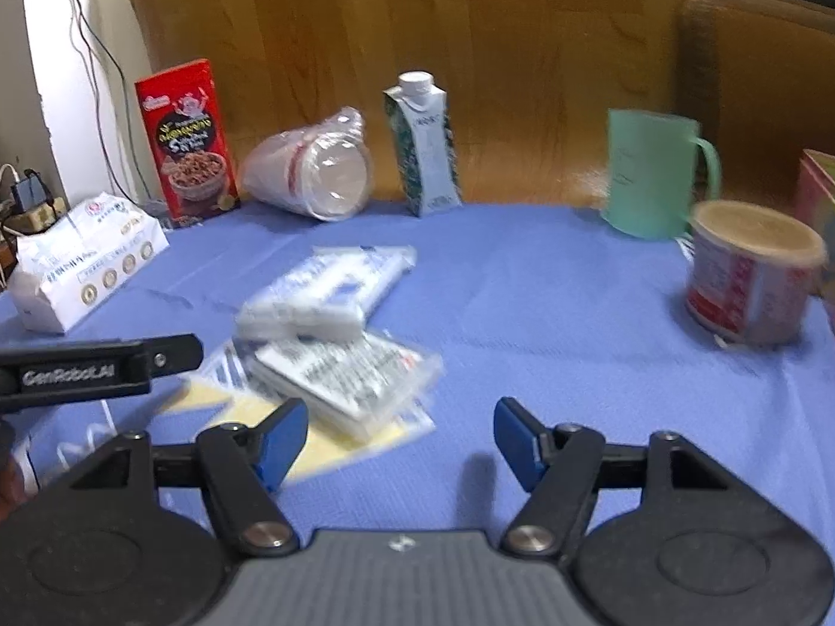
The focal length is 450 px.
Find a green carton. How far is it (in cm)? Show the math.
Position in the image: (424, 144)
Opposite edges: (394, 148), (452, 135)
Apparent size = sqrt((452 - 394)**2 + (148 - 135)**2) = 59 px
Physical size ~ 5.3 cm
Depth = focal length * physical size / apparent size = 450 * 5.3 / 59 = 40.4 cm
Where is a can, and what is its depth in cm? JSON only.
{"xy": [753, 275], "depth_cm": 16.2}
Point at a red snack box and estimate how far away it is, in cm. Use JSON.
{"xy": [187, 137], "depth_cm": 42.7}
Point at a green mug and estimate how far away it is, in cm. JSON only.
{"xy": [650, 173], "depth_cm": 29.0}
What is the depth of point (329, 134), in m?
0.385
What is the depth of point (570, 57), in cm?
35.9
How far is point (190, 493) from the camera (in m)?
0.139
